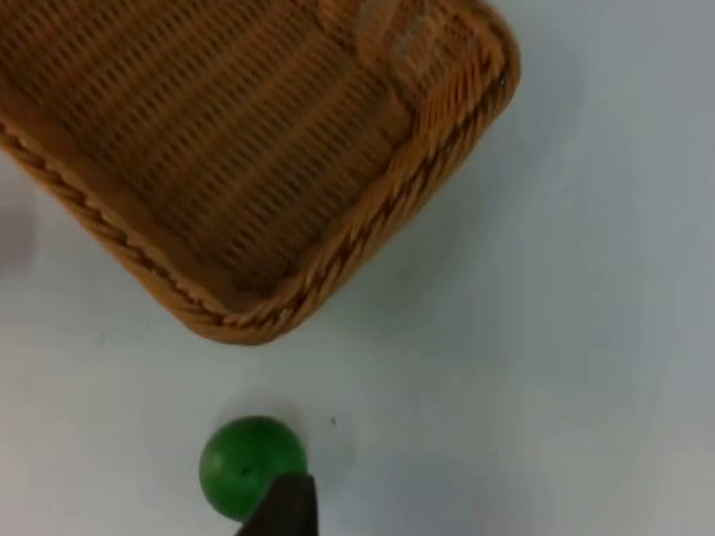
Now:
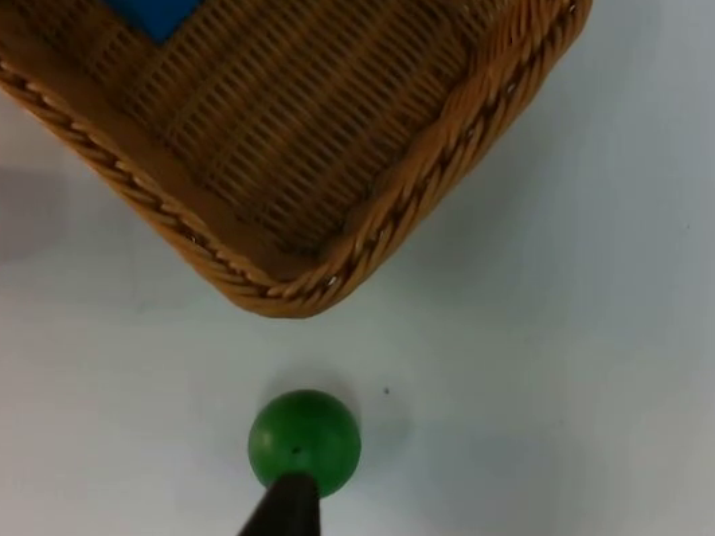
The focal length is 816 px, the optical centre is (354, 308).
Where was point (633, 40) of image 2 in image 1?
[557, 113]
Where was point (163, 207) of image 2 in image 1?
[127, 241]
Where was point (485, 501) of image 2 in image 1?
[422, 527]
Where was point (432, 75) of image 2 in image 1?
[378, 136]
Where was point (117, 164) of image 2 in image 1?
[86, 201]
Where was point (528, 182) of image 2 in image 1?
[464, 233]
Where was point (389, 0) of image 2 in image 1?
[341, 68]
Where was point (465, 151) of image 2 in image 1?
[407, 200]
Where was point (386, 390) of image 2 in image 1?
[333, 420]
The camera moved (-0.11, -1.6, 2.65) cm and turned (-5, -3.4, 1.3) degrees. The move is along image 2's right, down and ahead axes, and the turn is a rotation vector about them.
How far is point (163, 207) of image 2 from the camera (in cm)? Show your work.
Match in image 1: (127, 241)
Lens distortion: small
With the camera's turn undone = (127, 241) rotated by (5, 3.4, -1.3) degrees = (174, 175)
Disparity in y = 175 - 207 = -32 px
Pixels from centre = 175 - 308 = -133 px
Depth = (focal length · move down - pixels from centre · move ahead) / disparity = (816 · (-1.6) - (-133) · 2.65) / (-32) = (-1305.6 - (-352.45)) / (-32) = -953.15 / (-32) = 29.8 cm
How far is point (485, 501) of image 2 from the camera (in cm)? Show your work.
Match in image 1: (422, 527)
Lens distortion: small
With the camera's turn undone = (422, 527) rotated by (5, 3.4, -1.3) degrees = (473, 451)
Disparity in y = 451 - 501 = -50 px
Pixels from centre = 451 - 308 = 143 px
Depth = (focal length · move down - pixels from centre · move ahead) / disparity = (816 · (-1.6) - 143 · 2.65) / (-50) = (-1305.6 - 378.95) / (-50) = -1684.55 / (-50) = 33.7 cm
